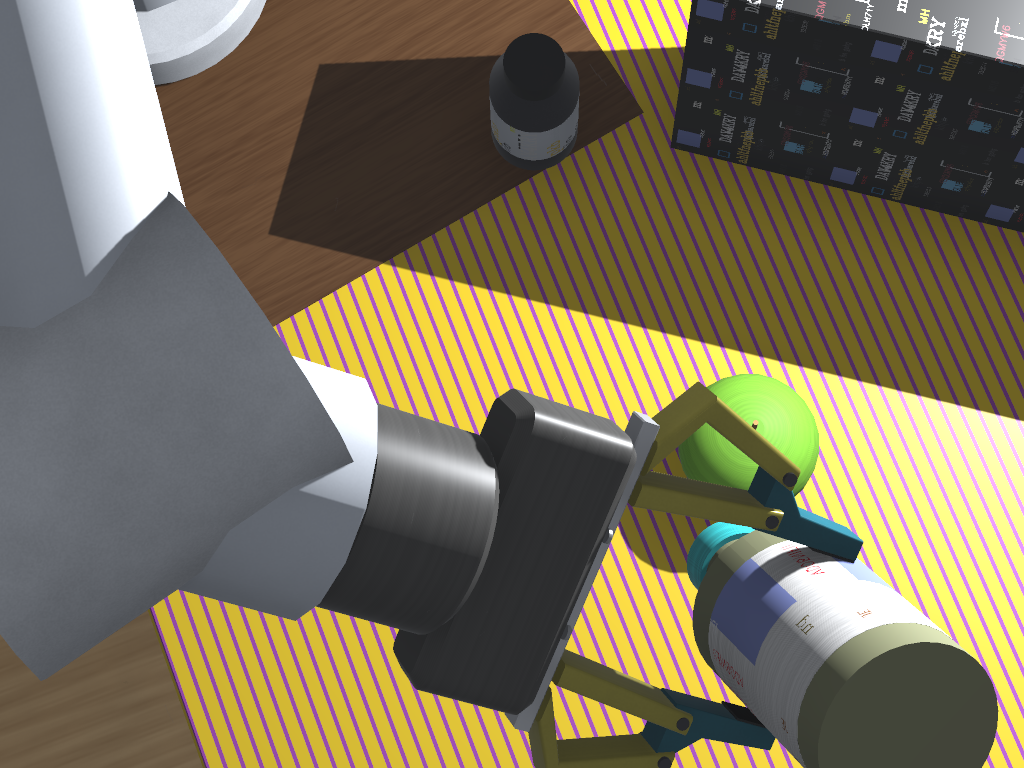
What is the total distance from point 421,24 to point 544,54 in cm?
12.4

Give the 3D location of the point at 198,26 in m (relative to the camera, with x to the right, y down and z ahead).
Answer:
(-0.159, -0.181, 1.261)

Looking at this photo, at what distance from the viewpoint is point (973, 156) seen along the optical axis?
118.7cm

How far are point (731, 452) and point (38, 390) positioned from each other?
54.7 centimetres

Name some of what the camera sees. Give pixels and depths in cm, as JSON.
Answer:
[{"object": "bottle", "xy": [835, 657], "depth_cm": 76.3}]

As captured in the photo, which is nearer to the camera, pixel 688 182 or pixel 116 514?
pixel 116 514

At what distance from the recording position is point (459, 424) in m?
1.242

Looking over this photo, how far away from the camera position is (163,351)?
2.245 feet

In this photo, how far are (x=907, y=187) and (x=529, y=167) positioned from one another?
191 millimetres

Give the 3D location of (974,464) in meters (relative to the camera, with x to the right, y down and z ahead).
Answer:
(0.230, 0.040, 1.234)

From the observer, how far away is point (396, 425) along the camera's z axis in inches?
29.40

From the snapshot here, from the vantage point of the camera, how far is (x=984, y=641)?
1.211 metres

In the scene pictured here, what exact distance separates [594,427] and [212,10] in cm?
56.3

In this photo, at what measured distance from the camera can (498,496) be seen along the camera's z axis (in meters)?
0.753

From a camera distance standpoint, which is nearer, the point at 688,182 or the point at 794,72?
the point at 794,72

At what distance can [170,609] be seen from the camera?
1219 mm

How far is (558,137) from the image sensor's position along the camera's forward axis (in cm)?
124.0
